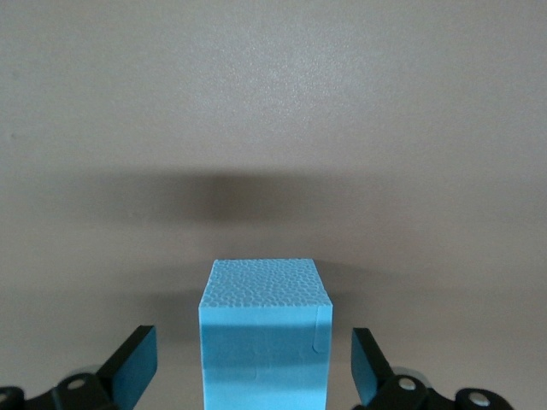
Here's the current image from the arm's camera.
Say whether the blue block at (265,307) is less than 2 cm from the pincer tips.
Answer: No.
